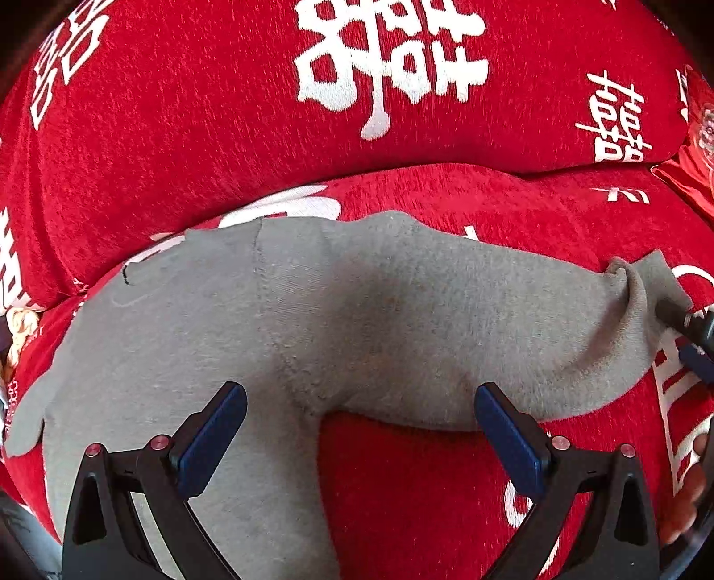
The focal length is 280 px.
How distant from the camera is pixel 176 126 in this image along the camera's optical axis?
18.0 centimetres

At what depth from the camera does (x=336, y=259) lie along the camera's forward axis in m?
0.193

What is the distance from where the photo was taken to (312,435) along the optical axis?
5.12 inches

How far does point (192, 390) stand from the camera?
0.156 meters

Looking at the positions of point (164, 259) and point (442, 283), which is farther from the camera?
point (164, 259)

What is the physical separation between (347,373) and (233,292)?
0.115 m

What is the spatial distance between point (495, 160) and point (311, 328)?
0.282 meters

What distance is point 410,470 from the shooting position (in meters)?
0.121

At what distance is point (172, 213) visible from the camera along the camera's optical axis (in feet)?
0.861

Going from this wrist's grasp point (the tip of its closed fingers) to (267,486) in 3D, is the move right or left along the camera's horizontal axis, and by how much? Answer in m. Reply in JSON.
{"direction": "left", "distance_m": 0.050}

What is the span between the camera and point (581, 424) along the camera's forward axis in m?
0.112

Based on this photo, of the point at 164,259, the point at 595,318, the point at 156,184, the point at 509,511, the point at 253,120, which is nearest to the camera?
the point at 509,511

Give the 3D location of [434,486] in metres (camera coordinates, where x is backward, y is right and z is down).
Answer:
(-0.114, 0.038, 0.092)

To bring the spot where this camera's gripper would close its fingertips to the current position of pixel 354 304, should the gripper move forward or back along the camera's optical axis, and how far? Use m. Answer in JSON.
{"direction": "forward", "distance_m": 0.039}

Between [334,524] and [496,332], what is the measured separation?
14.0cm

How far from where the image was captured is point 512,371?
0.434 feet

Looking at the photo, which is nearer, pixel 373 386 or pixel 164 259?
pixel 373 386

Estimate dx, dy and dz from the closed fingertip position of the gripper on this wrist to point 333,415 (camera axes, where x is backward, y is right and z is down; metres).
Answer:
(-0.009, -0.014, 0.025)

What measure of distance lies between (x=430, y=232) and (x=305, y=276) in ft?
0.317

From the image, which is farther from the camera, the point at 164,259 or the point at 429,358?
the point at 164,259

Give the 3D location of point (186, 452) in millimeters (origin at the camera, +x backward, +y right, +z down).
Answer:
(-61, -51, 44)

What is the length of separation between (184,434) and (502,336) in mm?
162

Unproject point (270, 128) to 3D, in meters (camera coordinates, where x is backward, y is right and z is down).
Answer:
(-0.207, -0.083, -0.163)

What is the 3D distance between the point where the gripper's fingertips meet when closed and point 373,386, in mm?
14

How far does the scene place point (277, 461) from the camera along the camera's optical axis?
0.407ft

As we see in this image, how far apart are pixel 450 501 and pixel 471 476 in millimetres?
17

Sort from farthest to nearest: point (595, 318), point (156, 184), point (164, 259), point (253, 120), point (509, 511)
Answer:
1. point (164, 259)
2. point (156, 184)
3. point (253, 120)
4. point (595, 318)
5. point (509, 511)
